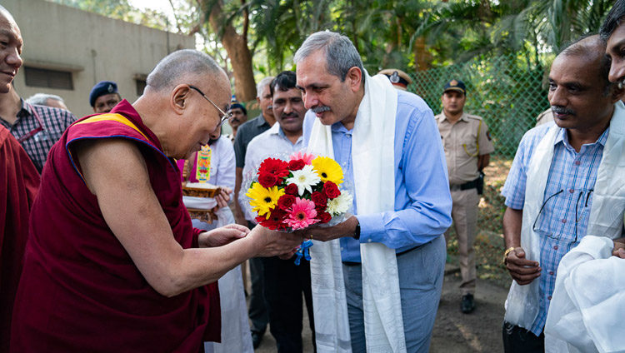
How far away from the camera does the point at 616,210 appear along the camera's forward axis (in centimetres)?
188

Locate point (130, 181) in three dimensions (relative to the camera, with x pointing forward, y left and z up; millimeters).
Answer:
(1498, 690, -21)

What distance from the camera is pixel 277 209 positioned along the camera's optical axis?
5.91 ft

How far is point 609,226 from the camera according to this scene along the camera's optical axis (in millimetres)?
1897

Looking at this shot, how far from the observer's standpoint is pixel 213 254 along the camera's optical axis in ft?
5.67

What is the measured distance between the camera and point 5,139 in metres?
2.19

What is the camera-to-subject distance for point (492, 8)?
8445 millimetres

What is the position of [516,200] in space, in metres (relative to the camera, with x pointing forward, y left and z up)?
(2.42, -1.25, -0.15)

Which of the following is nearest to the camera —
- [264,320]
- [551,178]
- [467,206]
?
[551,178]

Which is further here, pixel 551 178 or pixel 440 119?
pixel 440 119

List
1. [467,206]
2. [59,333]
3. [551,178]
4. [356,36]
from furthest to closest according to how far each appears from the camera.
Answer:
[356,36], [467,206], [551,178], [59,333]

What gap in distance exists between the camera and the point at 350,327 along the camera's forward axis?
7.95 ft

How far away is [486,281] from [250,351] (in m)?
3.65

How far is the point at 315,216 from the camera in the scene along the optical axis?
179cm

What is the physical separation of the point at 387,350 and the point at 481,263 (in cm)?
411

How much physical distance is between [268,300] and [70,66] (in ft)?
41.9

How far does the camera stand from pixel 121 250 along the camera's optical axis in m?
1.62

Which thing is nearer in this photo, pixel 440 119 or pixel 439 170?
pixel 439 170

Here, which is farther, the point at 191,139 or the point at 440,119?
the point at 440,119

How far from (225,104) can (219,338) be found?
1.28 metres

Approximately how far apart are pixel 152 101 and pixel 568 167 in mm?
2132

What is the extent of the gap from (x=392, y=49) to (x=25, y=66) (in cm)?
1089

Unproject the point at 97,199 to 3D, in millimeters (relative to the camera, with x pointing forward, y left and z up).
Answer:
(1532, 832, -89)
